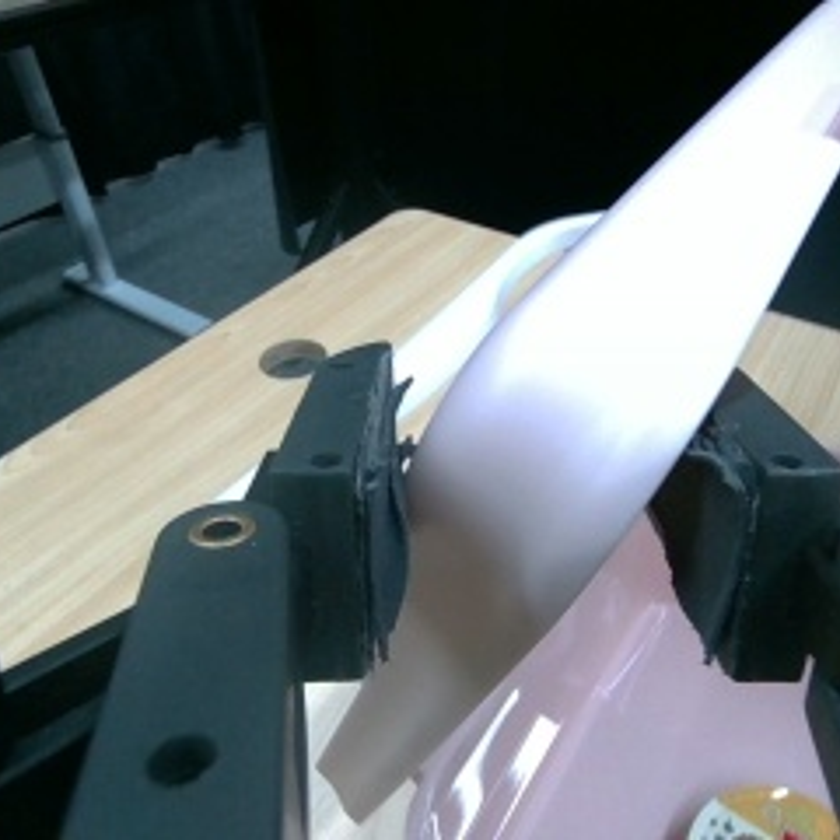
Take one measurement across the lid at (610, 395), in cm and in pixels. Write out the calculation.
Real size ≈ 2.6 cm
Edges: (501, 323), (685, 445)
Size in the image = √((685 − 501)² + (445 − 323)²) = 221 px
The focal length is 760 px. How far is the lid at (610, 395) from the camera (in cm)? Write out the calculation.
Distance from the camera = focal length × real size ÷ size in the image = 760 × 2.6 ÷ 221 = 8.9 cm
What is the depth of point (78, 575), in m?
0.413
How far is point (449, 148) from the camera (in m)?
1.420
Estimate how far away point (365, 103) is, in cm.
143.3
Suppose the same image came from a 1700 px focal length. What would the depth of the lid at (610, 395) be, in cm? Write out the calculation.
Distance from the camera = focal length × real size ÷ size in the image = 1700 × 2.6 ÷ 221 = 20.0 cm
